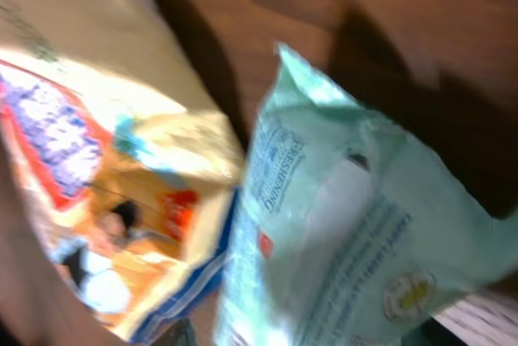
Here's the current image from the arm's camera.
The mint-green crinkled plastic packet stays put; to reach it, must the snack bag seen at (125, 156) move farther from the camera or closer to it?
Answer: Closer.
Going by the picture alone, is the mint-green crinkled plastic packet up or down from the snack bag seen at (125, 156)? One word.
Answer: Down.
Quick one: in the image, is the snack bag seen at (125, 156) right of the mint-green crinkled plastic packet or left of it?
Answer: Left.
